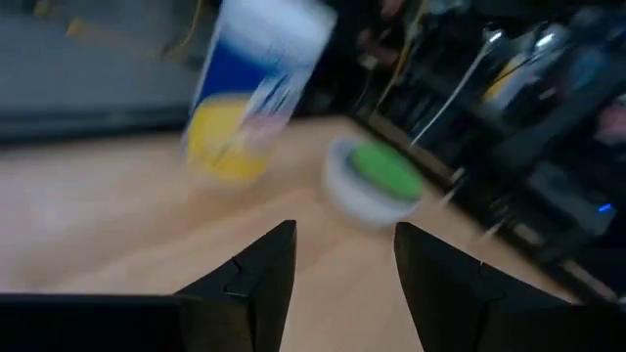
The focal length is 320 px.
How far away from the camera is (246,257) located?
75 mm

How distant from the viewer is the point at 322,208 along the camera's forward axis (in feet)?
1.356

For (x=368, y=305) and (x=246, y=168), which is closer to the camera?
(x=368, y=305)

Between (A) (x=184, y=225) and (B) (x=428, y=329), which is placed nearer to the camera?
(B) (x=428, y=329)

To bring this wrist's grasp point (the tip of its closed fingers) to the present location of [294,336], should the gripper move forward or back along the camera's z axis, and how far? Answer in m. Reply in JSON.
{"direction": "forward", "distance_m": 0.147}

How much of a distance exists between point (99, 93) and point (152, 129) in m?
0.092

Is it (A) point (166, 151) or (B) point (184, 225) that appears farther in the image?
(A) point (166, 151)

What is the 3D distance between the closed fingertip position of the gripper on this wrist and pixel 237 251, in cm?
20.8

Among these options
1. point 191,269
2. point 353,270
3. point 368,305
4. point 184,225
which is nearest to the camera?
point 191,269

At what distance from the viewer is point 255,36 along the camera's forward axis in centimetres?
27.6

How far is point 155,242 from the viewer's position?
26.1 cm

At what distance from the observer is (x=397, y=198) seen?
16.45 inches

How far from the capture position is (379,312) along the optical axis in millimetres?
322

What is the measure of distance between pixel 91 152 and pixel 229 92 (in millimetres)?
145

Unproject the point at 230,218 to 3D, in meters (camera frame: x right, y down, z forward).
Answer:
(-0.087, 0.040, 0.323)

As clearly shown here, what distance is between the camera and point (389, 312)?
12.96 inches

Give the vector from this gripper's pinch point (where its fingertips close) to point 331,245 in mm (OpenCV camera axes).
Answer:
(8, 58, 256)

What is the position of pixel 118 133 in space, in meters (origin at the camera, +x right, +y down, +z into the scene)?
(-0.212, -0.049, 0.338)

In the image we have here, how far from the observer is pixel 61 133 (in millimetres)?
296

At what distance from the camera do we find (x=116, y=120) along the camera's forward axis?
0.356m

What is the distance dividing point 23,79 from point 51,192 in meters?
0.185

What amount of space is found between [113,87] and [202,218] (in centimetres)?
24.7

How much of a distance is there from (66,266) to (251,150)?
0.606 feet

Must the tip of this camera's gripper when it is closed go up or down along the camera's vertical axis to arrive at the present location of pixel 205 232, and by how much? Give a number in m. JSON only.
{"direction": "down", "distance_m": 0.031}

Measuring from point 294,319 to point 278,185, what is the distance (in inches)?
7.11

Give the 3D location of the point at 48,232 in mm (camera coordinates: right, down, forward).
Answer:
(-194, 38, 227)

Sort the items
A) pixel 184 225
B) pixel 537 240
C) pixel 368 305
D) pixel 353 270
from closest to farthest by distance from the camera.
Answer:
pixel 184 225 < pixel 368 305 < pixel 353 270 < pixel 537 240
